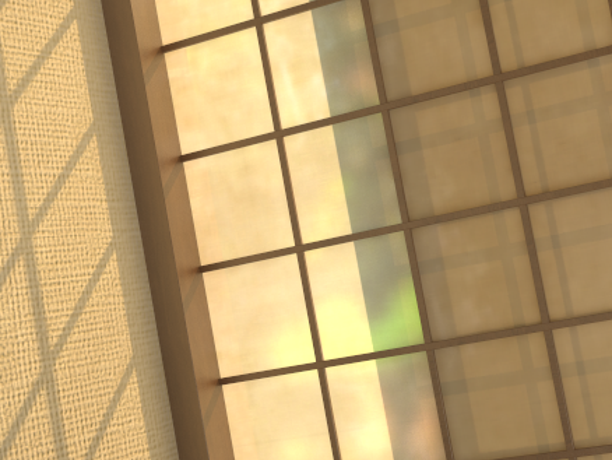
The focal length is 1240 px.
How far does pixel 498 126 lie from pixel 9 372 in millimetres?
1033

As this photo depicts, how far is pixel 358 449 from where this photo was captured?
8.56 ft

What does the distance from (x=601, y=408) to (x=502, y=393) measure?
20 cm

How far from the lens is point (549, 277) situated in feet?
7.86

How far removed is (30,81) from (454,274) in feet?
3.05

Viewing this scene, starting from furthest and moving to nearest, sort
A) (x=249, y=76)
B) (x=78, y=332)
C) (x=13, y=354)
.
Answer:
(x=249, y=76), (x=78, y=332), (x=13, y=354)

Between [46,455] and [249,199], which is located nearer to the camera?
[46,455]

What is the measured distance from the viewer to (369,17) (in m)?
2.56

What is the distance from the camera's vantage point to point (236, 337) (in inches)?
108

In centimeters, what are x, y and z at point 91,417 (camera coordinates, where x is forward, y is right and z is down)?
(249, -42, 36)

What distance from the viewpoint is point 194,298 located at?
2.74m

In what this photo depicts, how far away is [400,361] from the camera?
256 centimetres

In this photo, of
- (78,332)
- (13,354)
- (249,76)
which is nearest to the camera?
(13,354)

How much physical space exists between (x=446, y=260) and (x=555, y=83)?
1.38 ft

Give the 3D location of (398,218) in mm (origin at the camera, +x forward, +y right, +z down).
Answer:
(2548, 192, -23)

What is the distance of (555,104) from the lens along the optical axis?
2379mm

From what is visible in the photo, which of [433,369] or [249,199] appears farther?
[249,199]

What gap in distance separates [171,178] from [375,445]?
2.39ft

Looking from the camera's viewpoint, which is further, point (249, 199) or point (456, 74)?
point (249, 199)

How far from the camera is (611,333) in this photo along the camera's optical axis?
92.2 inches

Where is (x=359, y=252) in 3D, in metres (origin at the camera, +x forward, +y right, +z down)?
(2.59, 0.11, 0.05)

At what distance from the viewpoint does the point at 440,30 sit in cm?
249

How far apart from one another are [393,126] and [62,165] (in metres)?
0.67
